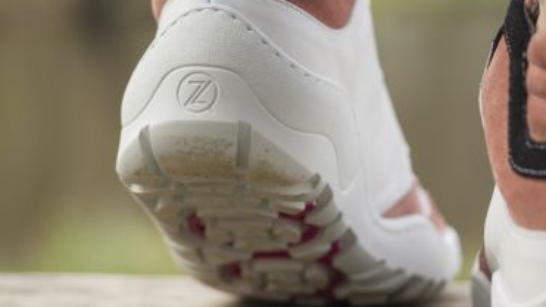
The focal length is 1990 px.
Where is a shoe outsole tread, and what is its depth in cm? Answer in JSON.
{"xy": [258, 221], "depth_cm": 63.9}
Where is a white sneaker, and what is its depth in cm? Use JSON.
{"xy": [273, 90], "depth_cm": 62.3}
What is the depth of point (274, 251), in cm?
66.2
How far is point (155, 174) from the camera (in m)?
0.62
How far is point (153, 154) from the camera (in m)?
0.61
